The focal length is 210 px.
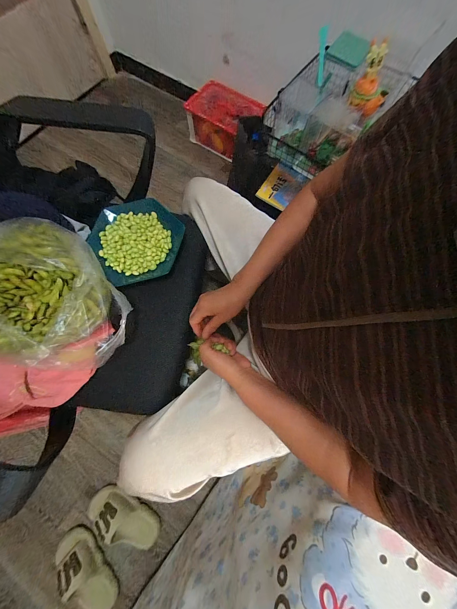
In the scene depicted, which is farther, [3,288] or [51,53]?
[51,53]

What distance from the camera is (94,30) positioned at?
955 millimetres

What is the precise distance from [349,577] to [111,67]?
1923 mm

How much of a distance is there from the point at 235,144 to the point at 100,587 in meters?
1.68

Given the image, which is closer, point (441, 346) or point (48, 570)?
point (441, 346)

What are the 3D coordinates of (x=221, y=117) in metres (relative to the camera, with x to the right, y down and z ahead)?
(-0.032, -0.865, 0.993)

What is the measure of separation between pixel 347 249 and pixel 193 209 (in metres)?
0.37

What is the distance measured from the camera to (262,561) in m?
0.38

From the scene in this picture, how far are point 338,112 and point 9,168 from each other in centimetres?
61.9

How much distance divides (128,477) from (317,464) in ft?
0.92

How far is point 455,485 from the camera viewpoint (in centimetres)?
14.9

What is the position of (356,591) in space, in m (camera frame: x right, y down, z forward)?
(0.172, 0.388, 0.290)

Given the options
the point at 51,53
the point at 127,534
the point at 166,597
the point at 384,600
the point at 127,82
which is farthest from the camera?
the point at 127,82

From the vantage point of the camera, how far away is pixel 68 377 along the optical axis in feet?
1.27

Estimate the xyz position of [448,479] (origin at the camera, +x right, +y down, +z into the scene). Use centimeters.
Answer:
(15.6, 12.4, 15.2)

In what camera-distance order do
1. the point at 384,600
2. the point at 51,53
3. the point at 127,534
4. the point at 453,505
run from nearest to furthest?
the point at 453,505, the point at 384,600, the point at 127,534, the point at 51,53

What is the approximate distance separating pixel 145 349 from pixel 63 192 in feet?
1.27

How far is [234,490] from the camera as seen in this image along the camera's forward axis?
58.5 cm

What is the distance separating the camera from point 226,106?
3.226ft

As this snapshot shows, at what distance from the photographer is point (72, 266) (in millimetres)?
401

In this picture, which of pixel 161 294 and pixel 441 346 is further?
pixel 161 294

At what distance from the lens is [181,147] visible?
107.9 cm

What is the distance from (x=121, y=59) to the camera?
108.2 centimetres
